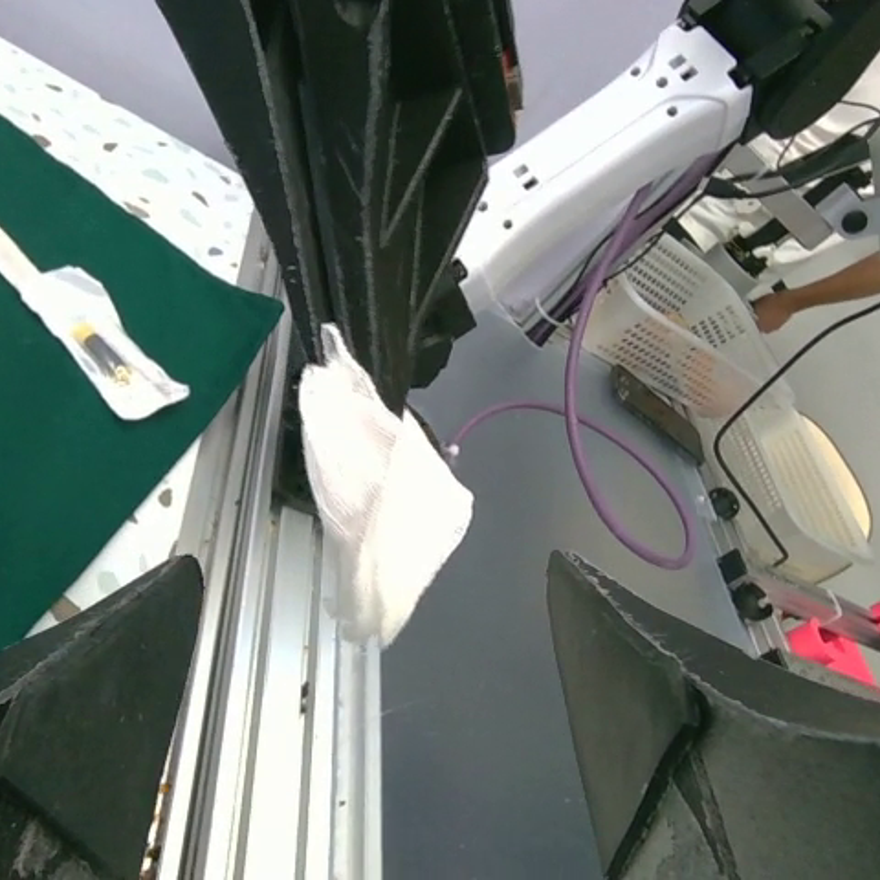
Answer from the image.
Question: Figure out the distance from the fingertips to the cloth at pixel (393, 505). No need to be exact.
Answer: 2 cm

